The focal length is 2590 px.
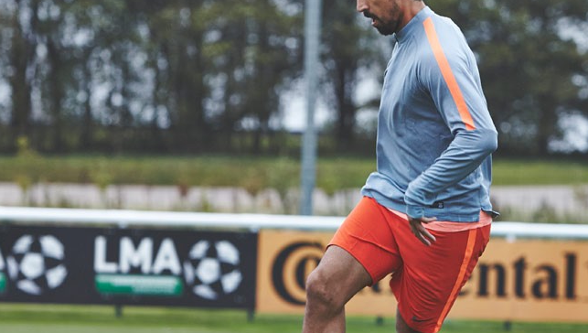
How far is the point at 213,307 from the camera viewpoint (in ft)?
95.7

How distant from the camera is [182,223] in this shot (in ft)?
97.7

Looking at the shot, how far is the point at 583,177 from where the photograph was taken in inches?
2154

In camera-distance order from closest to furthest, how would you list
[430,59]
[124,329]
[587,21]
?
[430,59], [124,329], [587,21]

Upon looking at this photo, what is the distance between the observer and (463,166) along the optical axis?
901 centimetres

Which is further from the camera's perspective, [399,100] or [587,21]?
[587,21]

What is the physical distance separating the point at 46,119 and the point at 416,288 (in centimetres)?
6636

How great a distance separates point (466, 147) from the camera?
901 cm

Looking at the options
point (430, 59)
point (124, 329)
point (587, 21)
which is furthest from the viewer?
point (587, 21)

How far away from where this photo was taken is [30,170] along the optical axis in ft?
213

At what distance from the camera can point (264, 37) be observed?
7574 centimetres

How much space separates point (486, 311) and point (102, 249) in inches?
172

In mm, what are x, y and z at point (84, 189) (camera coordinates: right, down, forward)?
(-4459, 499, 55351)

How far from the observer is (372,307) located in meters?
29.5

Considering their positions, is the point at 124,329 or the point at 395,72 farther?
the point at 124,329

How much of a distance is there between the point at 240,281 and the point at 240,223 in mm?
654

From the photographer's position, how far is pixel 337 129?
248 ft

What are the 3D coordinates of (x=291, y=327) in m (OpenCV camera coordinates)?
(-0.03, 1.82, 29.34)

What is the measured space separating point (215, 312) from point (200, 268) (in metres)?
3.91

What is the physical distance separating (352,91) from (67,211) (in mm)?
48194

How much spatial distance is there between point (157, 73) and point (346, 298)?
220 ft

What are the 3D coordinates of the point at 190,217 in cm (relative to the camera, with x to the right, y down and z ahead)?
(-119, 58, 2985)

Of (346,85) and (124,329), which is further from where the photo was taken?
(346,85)
